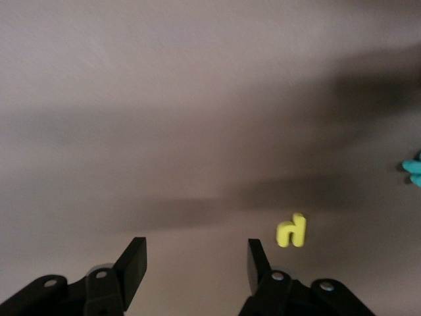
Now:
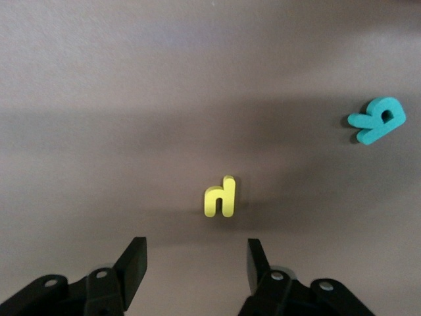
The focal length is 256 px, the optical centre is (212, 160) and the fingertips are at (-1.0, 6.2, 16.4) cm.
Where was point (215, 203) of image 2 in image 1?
[287, 235]
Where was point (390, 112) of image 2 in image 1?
out of view
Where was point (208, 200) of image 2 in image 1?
[281, 232]
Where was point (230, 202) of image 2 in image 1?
[301, 235]
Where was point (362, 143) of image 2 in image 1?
[415, 185]
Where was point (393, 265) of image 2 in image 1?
out of view
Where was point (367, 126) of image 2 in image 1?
[419, 171]
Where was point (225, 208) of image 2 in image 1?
[297, 241]
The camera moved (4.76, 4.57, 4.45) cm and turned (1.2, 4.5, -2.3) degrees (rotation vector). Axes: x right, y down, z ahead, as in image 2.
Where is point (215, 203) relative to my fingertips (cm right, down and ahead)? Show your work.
Match in image 1: (287, 235)
Lens distortion: small
With the camera's turn undone = (287, 235) rotated by (-1.2, -4.5, 2.3) degrees = (263, 242)
Disparity in x = 263 - 215 = 48 px
Pixels from centre = 263 - 212 = 51 px
Depth = (focal length × move right - pixels from centre × move ahead) / disparity = (256 × 4.76 - 51 × 4.45) / 48 = (1218.56 - 226.95) / 48 = 991.61 / 48 = 20.7 cm
Right of the camera = (x - centre x) × depth / focal length = (215 - 212) × 20.7 / 256 = 0.2 cm
Down from the camera = (y - centre y) × depth / focal length = (203 - 160) × 20.7 / 256 = 3.5 cm
From the fingertips = (right, down, depth) - fingertips = (0.2, 3.5, 20.7) - (-1.0, 6.2, 16.4) = (1.2, -2.7, 4.3) cm
Between the fingers? no
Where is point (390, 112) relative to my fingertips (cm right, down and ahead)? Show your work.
Match in image 1: out of view, so can't triangulate
Estimated depth ≈ 18.5 cm
Right of the camera = (x - centre x) × depth / focal length = (390 - 212) × 18.5 / 256 = 12.9 cm
Down from the camera = (y - centre y) × depth / focal length = (112 - 160) × 18.5 / 256 = -3.5 cm
From the fingertips = (right, down, depth) - fingertips = (12.9, -3.5, 18.5) - (-1.0, 6.2, 16.4) = (13.9, -9.7, 2.1) cm
Between the fingers? no
